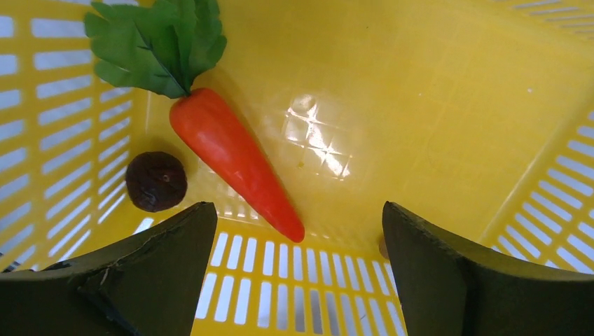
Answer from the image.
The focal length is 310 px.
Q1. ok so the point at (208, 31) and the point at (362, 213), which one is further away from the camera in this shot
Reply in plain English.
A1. The point at (362, 213) is further away.

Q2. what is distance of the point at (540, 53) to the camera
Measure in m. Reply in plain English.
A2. That's 0.259m.

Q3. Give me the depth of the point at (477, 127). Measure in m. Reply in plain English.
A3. It's roughly 0.287m from the lens.

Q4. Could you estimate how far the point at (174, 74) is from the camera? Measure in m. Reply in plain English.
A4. Looks like 0.226m.

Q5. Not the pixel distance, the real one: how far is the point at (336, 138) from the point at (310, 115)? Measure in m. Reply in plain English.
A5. About 0.034m.

